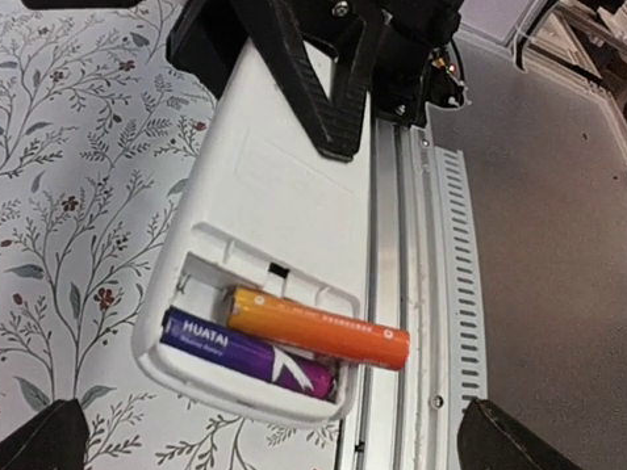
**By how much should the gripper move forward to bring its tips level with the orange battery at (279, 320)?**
approximately 14 millimetres

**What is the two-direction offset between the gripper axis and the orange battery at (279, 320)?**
right by 1 millimetre / up by 23 millimetres

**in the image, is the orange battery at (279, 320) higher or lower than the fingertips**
higher

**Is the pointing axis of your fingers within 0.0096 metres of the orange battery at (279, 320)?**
nope

